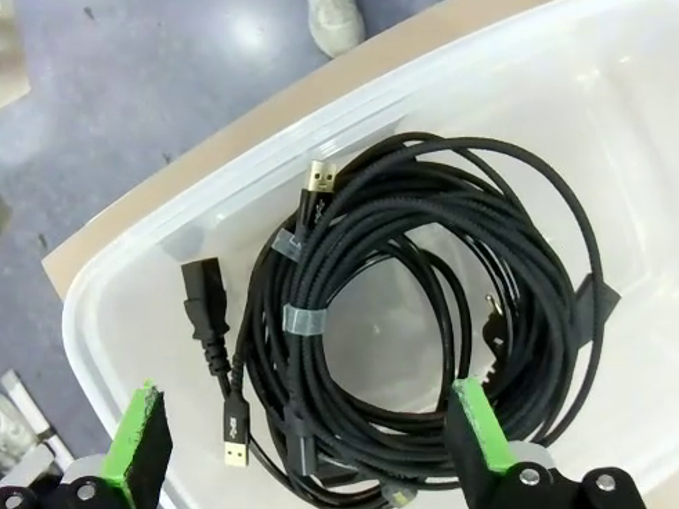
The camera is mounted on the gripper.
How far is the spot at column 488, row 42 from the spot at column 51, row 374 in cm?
approx 142.3 centimeters
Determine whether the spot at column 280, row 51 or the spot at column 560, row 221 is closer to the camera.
Should be the spot at column 560, row 221.
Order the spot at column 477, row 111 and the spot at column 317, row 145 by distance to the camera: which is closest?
The spot at column 317, row 145 is the nearer one.
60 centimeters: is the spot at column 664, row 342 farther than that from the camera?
No
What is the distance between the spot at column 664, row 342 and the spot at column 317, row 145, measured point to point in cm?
It comes to 24.0 centimeters.
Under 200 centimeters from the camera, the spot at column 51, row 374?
Yes
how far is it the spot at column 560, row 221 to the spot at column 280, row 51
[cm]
~98.3 centimeters
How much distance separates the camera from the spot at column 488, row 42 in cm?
It's 16.8 centimeters away.
